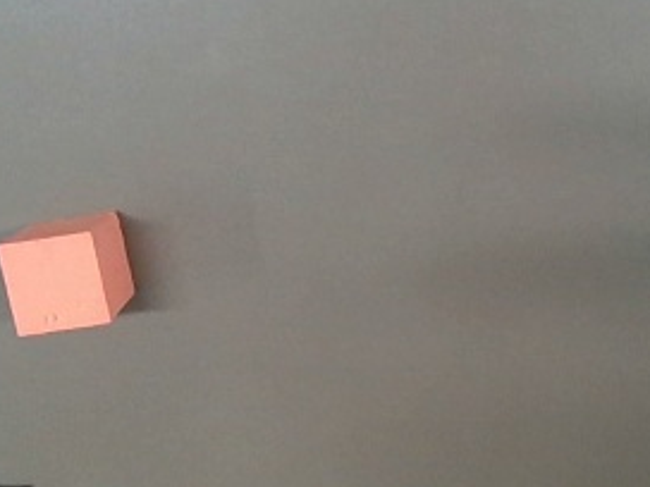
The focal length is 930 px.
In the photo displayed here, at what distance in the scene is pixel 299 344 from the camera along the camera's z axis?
647 millimetres

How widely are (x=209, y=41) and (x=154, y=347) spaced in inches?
8.39

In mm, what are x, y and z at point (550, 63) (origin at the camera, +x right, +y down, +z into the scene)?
(148, -118, 593)

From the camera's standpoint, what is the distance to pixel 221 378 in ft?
2.148

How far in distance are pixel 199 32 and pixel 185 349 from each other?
0.217 metres

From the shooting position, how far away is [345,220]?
2.045 feet

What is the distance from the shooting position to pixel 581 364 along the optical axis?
2.117 feet

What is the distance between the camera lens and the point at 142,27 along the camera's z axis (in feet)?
1.951

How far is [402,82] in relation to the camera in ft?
1.965

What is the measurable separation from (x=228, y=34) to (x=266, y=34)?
0.081ft

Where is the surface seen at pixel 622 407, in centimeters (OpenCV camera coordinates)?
(21.1, 11.5, 65.2)

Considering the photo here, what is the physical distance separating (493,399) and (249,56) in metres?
0.291

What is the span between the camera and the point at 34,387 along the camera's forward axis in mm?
661

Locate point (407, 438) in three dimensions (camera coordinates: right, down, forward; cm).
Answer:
(5.9, 13.7, 66.2)

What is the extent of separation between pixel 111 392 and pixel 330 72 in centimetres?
27.1

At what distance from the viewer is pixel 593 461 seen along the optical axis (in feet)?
2.177

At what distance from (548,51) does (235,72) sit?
20.4cm

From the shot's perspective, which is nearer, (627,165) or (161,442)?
(627,165)

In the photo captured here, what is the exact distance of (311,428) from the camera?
662mm

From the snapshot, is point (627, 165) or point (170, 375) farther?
point (170, 375)

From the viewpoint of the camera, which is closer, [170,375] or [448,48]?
[448,48]
